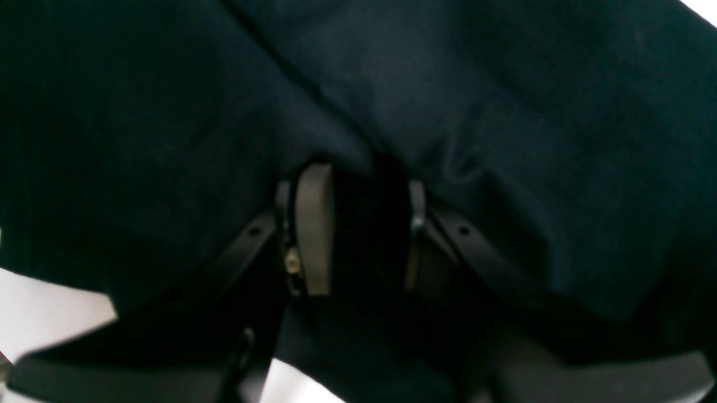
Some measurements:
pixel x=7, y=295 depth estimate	17 centimetres.
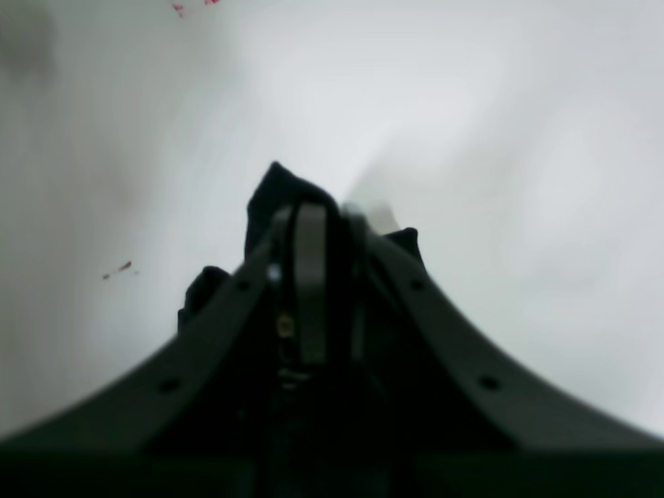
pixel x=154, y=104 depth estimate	35 centimetres.
